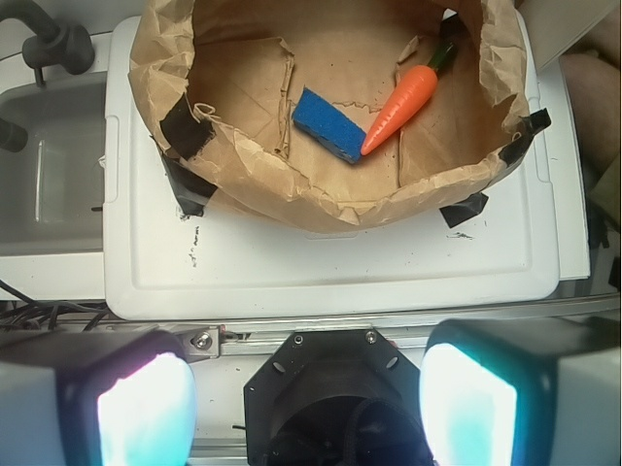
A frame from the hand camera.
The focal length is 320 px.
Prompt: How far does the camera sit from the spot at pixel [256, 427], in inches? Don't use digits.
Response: ten inches

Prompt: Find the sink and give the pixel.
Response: [48, 183]

